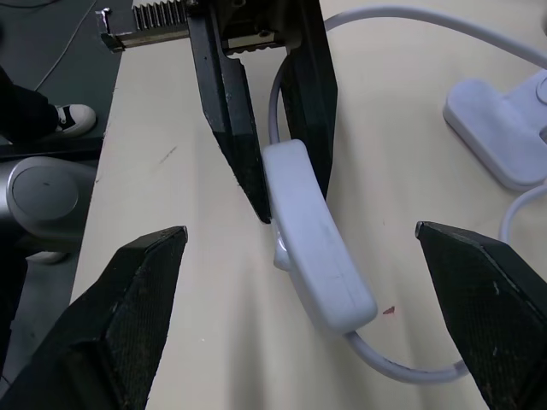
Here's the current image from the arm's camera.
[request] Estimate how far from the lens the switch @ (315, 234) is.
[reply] 8.7 centimetres
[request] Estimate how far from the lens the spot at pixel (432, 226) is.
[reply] 9.2 centimetres
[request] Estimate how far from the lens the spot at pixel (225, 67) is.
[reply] 10.8 centimetres
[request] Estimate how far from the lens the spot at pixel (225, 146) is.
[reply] 10.3 centimetres
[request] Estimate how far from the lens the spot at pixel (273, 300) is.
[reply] 17.5 centimetres
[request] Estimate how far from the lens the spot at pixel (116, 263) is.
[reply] 7.3 centimetres
